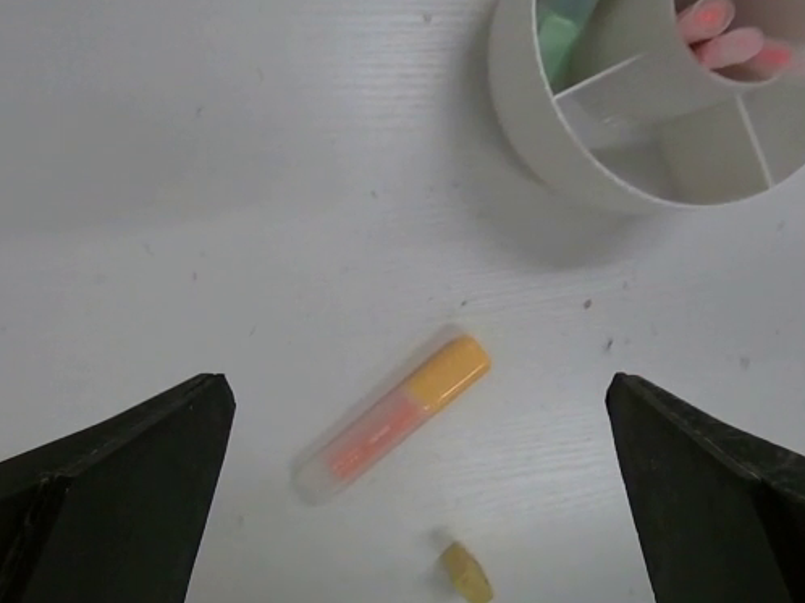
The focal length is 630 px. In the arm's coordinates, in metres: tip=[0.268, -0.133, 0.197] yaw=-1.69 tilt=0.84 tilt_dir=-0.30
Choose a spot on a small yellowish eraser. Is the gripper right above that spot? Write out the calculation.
Small yellowish eraser: pixel (466, 574)
Spot straight below the gripper: (365, 327)
Offset right in the picture ≈ 0.047 m
Offset up in the picture ≈ -0.127 m
Picture right, in the arm's axes = (cos(yaw), sin(yaw)) = (cos(-1.69), sin(-1.69)) = (-0.119, -0.993)
Picture up, in the arm's axes = (-sin(yaw), cos(yaw)) = (0.993, -0.119)
Move = offset right * picture right + offset up * picture up = 0.047 * (-0.119, -0.993) + (-0.127) * (0.993, -0.119) = (-0.132, -0.032) m
Goal = tip + move = (0.268, -0.133) + (-0.132, -0.032) = (0.136, -0.165) m
Length of the move = sqrt((-0.132)^2 + (-0.032)^2) = 0.136 m
Lined up (within 0.02 m)? 0.136 >= 0.02, so no
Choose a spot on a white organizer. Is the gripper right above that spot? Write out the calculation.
White organizer: pixel (724, 154)
Spot straight below the gripper: (365, 327)
Offset right in the picture ≈ 0.153 m
Offset up in the picture ≈ 0.078 m
Picture right, in the arm's axes = (cos(yaw), sin(yaw)) = (cos(-1.69), sin(-1.69)) = (-0.119, -0.993)
Picture up, in the arm's axes = (-sin(yaw), cos(yaw)) = (0.993, -0.119)
Move = offset right * picture right + offset up * picture up = 0.153 * (-0.119, -0.993) + 0.078 * (0.993, -0.119) = (0.059, -0.161) m
Goal = tip + move = (0.268, -0.133) + (0.059, -0.161) = (0.327, -0.294) m
Length of the move = sqrt(0.059^2 + (-0.161)^2) = 0.171 m
Lined up (within 0.02 m)? 0.171 >= 0.02, so no
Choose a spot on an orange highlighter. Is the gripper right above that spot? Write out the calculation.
Orange highlighter: pixel (459, 364)
Spot straight below the gripper: (365, 327)
Offset right in the picture ≈ 0.048 m
Offset up in the picture ≈ -0.019 m
Picture right, in the arm's axes = (cos(yaw), sin(yaw)) = (cos(-1.69), sin(-1.69)) = (-0.119, -0.993)
Picture up, in the arm's axes = (-sin(yaw), cos(yaw)) = (0.993, -0.119)
Move = offset right * picture right + offset up * picture up = 0.048 * (-0.119, -0.993) + (-0.019) * (0.993, -0.119) = (-0.025, -0.045) m
Goal = tip + move = (0.268, -0.133) + (-0.025, -0.045) = (0.243, -0.178) m
Length of the move = sqrt((-0.025)^2 + (-0.045)^2) = 0.051 m
Lined up (within 0.02 m)? 0.051 >= 0.02, so no
